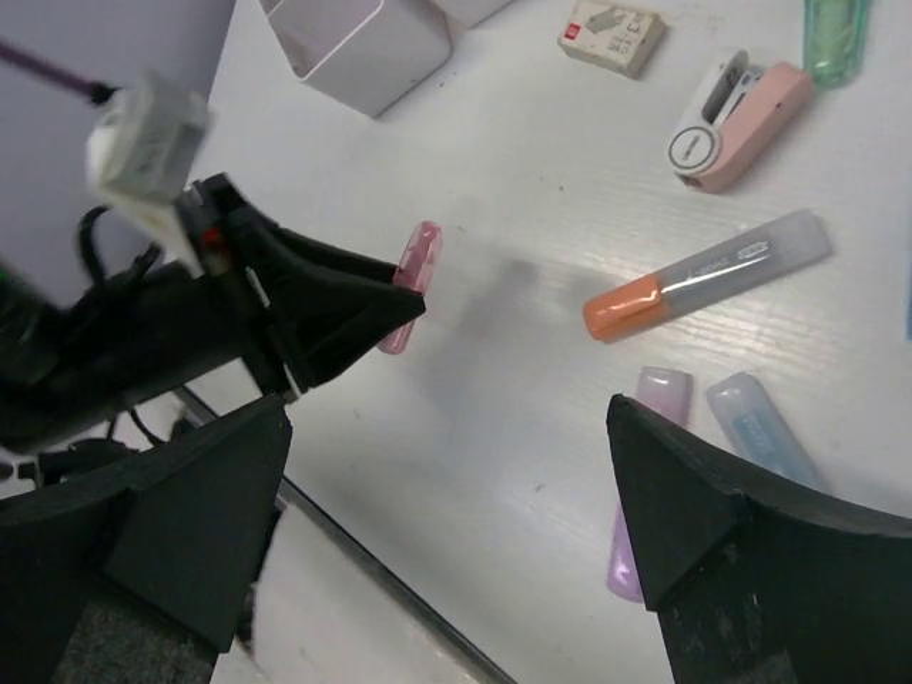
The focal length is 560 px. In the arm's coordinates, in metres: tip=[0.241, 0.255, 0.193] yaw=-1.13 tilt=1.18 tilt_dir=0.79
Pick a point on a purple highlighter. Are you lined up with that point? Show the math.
Purple highlighter: at (663, 391)
Where the gripper would land if it went straight down: (677, 426)
Offset right in the picture ≈ -0.003 m
Offset up in the picture ≈ 0.017 m
Picture right, in the arm's axes = (cos(yaw), sin(yaw)) = (cos(-1.13), sin(-1.13)) = (0.427, -0.904)
Picture up, in the arm's axes = (-sin(yaw), cos(yaw)) = (0.904, 0.427)
Move = offset right × picture right + offset up × picture up = -0.003 × (0.427, -0.904) + 0.017 × (0.904, 0.427) = (0.014, 0.010) m
Goal = tip + move = (0.241, 0.255) + (0.014, 0.010) = (0.255, 0.265) m
Distance to move = √(0.014² + 0.010²) = 0.017 m
Lined up (within 0.02 m)? 0.017 < 0.02, so yes
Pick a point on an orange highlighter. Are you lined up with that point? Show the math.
Orange highlighter: at (790, 242)
Where the gripper would land if it went straight down: (677, 426)
Offset right in the picture ≈ 0.060 m
Offset up in the picture ≈ 0.080 m
Picture right, in the arm's axes = (cos(yaw), sin(yaw)) = (cos(-1.13), sin(-1.13)) = (0.427, -0.904)
Picture up, in the arm's axes = (-sin(yaw), cos(yaw)) = (0.904, 0.427)
Move = offset right × picture right + offset up × picture up = 0.060 × (0.427, -0.904) + 0.080 × (0.904, 0.427) = (0.098, -0.020) m
Goal = tip + move = (0.241, 0.255) + (0.098, -0.020) = (0.339, 0.235) m
Distance to move = √(0.098² + (-0.020)²) = 0.100 m
Lined up (within 0.02 m)? 0.100 ≥ 0.02, so no
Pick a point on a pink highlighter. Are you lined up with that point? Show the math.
Pink highlighter: at (422, 250)
Where the gripper would land if it went straight down: (677, 426)
Offset right in the picture ≈ -0.121 m
Offset up in the picture ≈ 0.102 m
Picture right, in the arm's axes = (cos(yaw), sin(yaw)) = (cos(-1.13), sin(-1.13)) = (0.427, -0.904)
Picture up, in the arm's axes = (-sin(yaw), cos(yaw)) = (0.904, 0.427)
Move = offset right × picture right + offset up × picture up = -0.121 × (0.427, -0.904) + 0.102 × (0.904, 0.427) = (0.041, 0.153) m
Goal = tip + move = (0.241, 0.255) + (0.041, 0.153) = (0.282, 0.408) m
Distance to move = √(0.041² + 0.153²) = 0.158 m
Lined up (within 0.02 m)? 0.158 ≥ 0.02, so no
